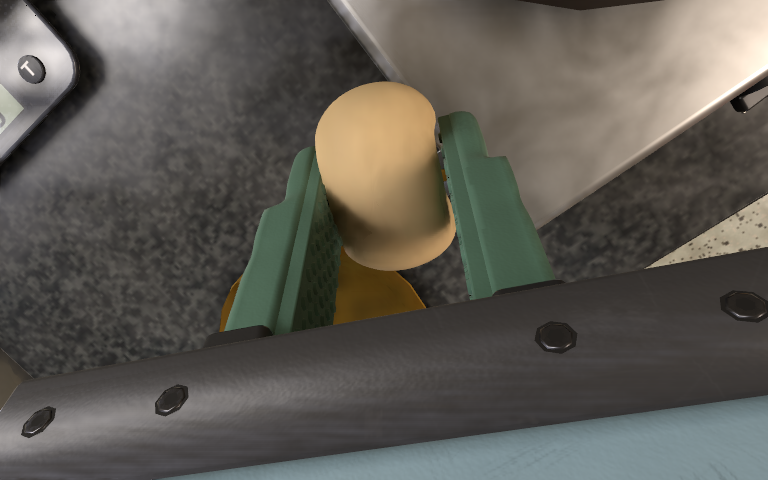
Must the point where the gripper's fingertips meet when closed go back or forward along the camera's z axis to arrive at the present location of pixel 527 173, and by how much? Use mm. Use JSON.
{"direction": "forward", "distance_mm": 97}

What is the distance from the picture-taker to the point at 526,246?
90 mm

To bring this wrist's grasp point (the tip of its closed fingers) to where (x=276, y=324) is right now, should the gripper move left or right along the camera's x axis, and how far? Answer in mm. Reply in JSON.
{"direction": "left", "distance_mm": 22}

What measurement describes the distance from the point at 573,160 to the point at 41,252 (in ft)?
1.302

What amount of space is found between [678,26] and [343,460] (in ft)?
0.810

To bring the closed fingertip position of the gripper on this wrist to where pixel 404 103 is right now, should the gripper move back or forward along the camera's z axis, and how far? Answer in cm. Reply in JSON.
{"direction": "back", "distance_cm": 2.3}

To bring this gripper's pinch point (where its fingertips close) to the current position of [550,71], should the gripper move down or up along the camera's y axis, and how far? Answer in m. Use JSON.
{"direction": "up", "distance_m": 0.054}

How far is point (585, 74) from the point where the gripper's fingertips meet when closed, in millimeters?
133

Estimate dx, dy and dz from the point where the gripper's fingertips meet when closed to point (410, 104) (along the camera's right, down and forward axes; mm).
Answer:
(5, -10, -23)

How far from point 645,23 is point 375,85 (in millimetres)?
160

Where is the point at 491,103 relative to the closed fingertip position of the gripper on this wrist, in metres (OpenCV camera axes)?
(0.050, -0.041, 0.088)

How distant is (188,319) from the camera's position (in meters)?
0.402

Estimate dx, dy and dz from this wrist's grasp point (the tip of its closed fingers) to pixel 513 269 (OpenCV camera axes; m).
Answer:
(0.021, 0.030, -0.064)

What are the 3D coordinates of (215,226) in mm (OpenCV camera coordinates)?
(-127, -10, 374)

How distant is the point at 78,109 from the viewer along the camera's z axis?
0.354 meters

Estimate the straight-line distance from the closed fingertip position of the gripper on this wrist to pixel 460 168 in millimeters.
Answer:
38

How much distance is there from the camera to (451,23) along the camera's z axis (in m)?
0.229

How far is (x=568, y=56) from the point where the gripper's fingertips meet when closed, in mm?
129

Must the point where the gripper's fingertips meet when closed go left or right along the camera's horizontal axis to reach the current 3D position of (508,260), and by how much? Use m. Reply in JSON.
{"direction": "right", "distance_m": 0.021}

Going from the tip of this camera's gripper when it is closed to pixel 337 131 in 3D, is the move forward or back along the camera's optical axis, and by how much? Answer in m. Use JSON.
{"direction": "back", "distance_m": 0.025}
